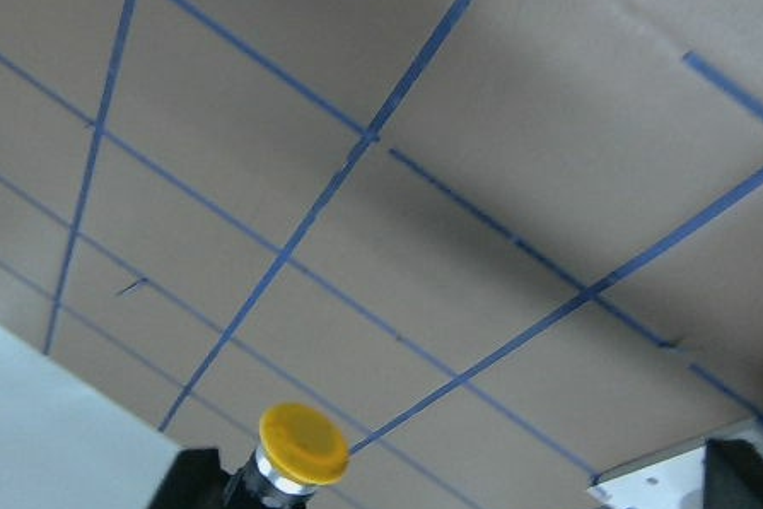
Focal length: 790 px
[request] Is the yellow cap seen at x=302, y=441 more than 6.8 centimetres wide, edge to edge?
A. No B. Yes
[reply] A. No
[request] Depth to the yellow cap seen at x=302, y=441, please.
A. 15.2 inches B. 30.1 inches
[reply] A. 15.2 inches
